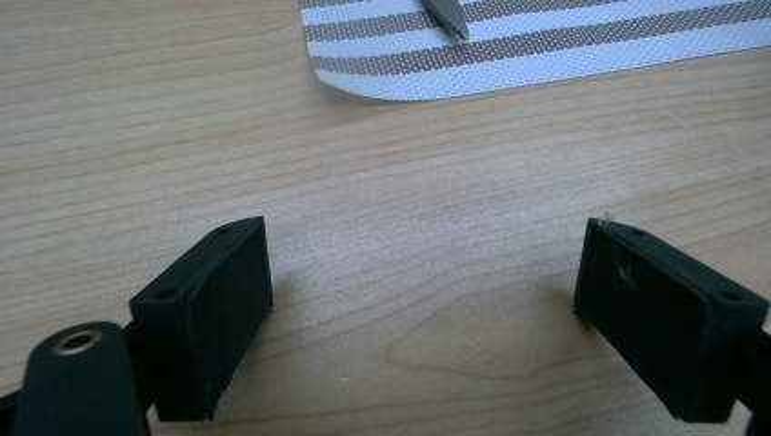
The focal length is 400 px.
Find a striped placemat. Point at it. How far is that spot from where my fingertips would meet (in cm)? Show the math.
Where the fingertips would meet: at (419, 244), depth ≈ 11.4 cm
Striped placemat: at (386, 57), depth ≈ 14.5 cm
Forward = object depth − fingertip depth = 14.5 − 11.4 = 3.1 cm
Right of the fingertips ≈ -0.9 cm
Down from the fingertips ≈ -6.7 cm
Straight-line distance = √(forward² + right² + down²) = √(3.1² + (-0.9)² + (-6.7)²) = 7.4 cm
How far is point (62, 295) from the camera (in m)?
0.10
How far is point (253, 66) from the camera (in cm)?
14.4
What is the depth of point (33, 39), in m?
0.15
